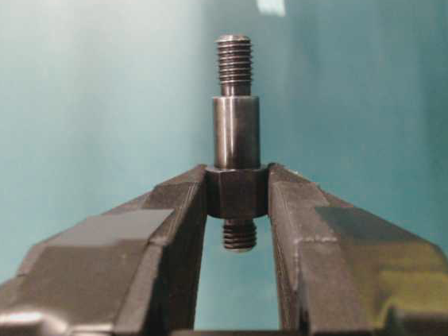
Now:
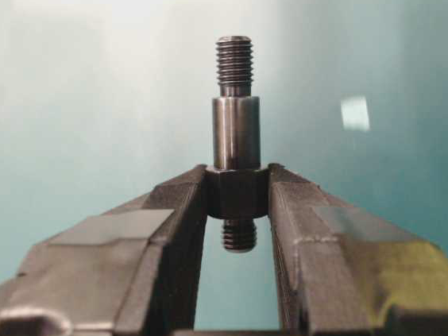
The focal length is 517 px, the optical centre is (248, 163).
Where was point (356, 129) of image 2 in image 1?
[276, 18]
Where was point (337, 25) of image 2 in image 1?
out of view
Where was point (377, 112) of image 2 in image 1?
[297, 0]
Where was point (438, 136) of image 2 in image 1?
[353, 25]
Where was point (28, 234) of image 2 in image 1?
out of view
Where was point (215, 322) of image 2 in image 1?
hidden
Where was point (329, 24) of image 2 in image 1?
out of view
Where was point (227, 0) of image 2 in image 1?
out of view
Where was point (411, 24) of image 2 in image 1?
out of view
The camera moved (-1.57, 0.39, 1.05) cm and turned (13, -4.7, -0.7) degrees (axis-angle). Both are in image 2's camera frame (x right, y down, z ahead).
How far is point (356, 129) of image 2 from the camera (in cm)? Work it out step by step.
Match in image 1: (276, 18)
Lens distortion: small
With the camera's turn undone = (276, 18) rotated by (-13, 4.7, 0.7) degrees = (318, 139)
Parallax in x = 318 - 356 = -38 px
Pixels from centre = 318 - 248 = 70 px
Depth = (focal length · move right - pixels from centre · move ahead) / parallax = (517 · (-1.57) - 70 · 1.05) / (-38) = (-811.69 - 73.5) / (-38) = -885.19 / (-38) = 23.3 cm
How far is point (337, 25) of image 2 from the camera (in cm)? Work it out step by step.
Match in image 1: out of view, so can't triangulate
Depth ≈ 25.6 cm
